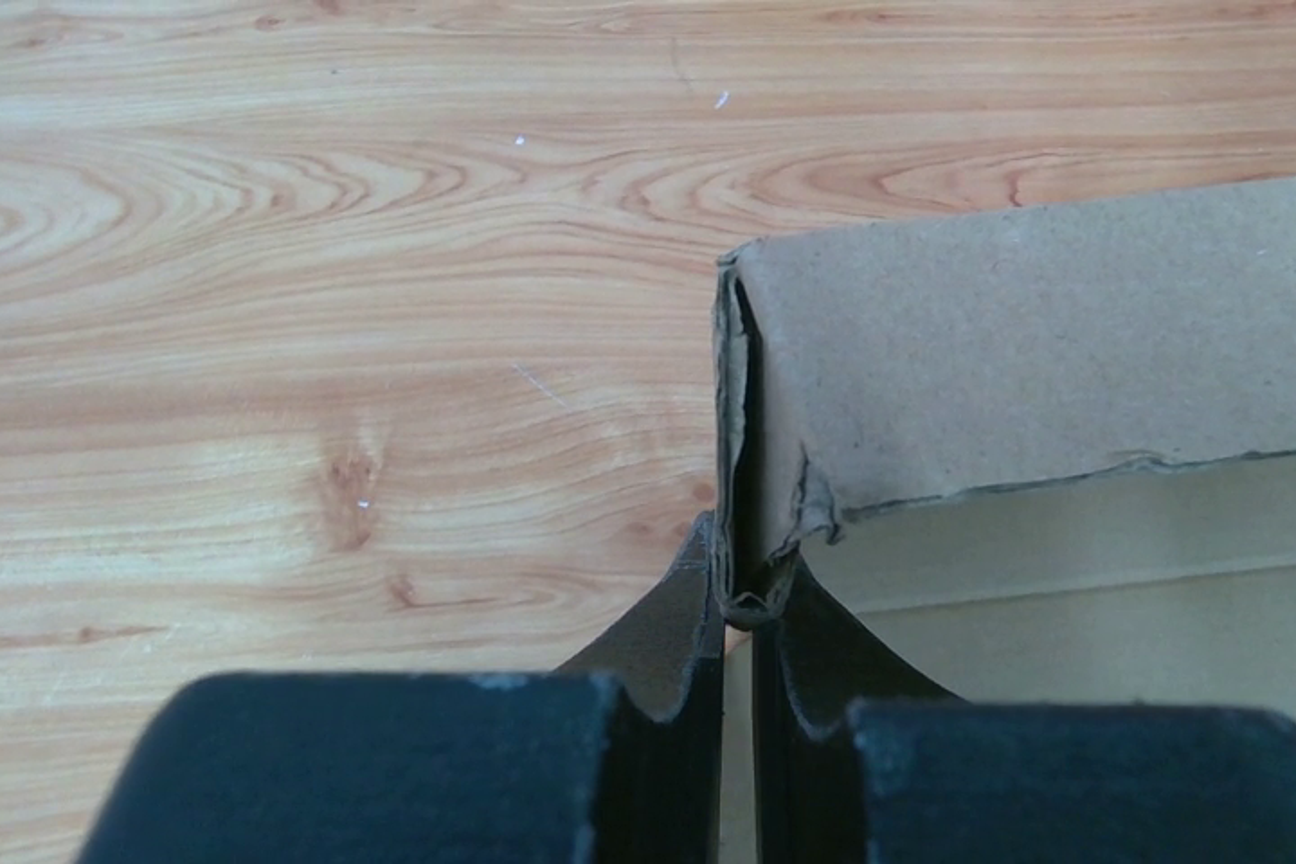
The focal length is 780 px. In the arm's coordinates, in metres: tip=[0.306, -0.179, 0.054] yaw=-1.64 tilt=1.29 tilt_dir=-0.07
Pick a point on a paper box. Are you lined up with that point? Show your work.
Paper box: pixel (1118, 414)
Where the gripper would land if it went straight down: (740, 530)
Offset right in the image ≈ 0.035 m
Offset up in the image ≈ -0.013 m, ignoring height (the point only appears above the landing spot because of the viewpoint)
Image right, in the arm's axes = (cos(yaw), sin(yaw)) = (cos(-1.64), sin(-1.64)) = (-0.069, -0.998)
Image up, in the arm's axes = (-sin(yaw), cos(yaw)) = (0.998, -0.069)
Move = offset right × image right + offset up × image up = 0.035 × (-0.069, -0.998) + (-0.013) × (0.998, -0.069) = (-0.015, -0.034) m
Target = tip + move = (0.306, -0.179) + (-0.015, -0.034) = (0.291, -0.213) m
Length of the move = √((-0.015)² + (-0.034)²) = 0.037 m
Lined up (within 0.02 m)? 0.037 ≥ 0.02, so no
